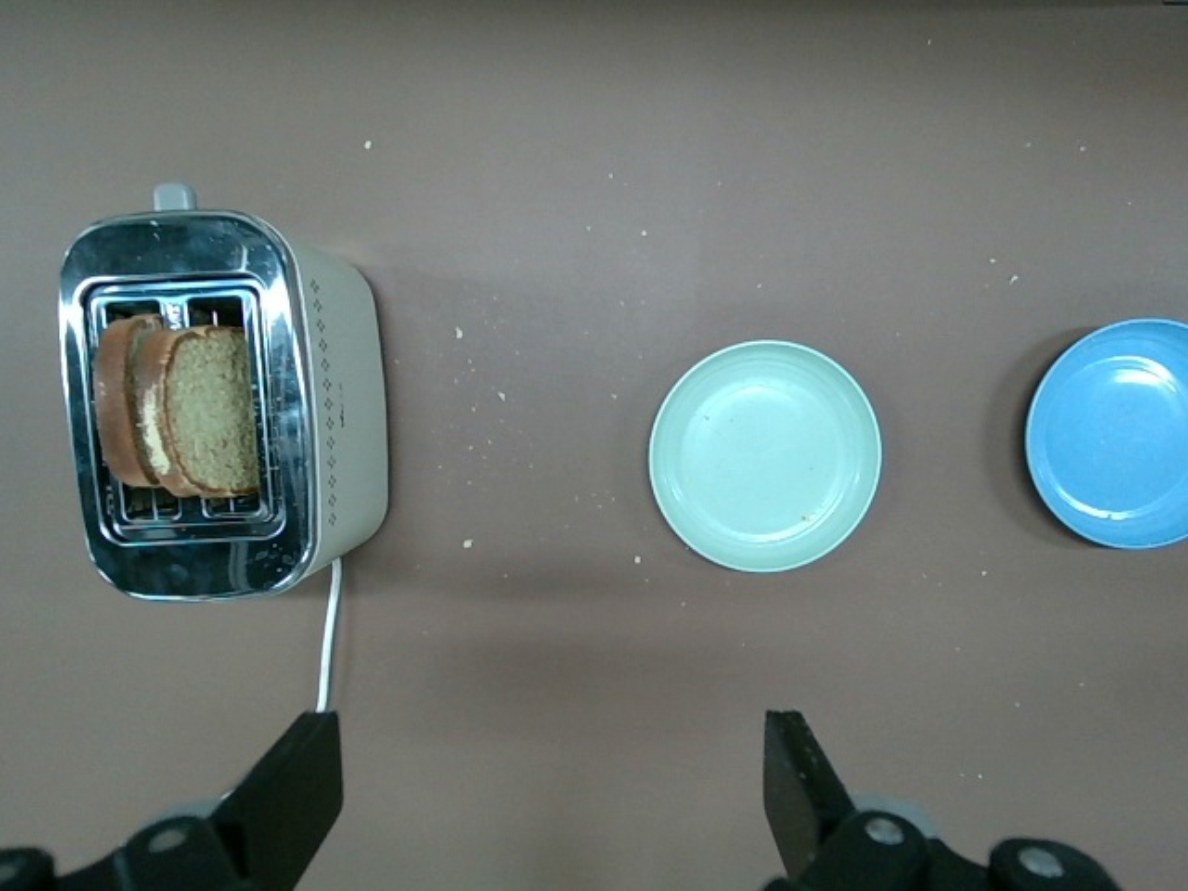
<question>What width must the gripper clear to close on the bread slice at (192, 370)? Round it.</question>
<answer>3 inches</answer>
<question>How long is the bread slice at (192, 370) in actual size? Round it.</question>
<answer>4 inches</answer>
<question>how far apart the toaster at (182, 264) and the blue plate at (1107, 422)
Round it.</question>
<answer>29 inches</answer>
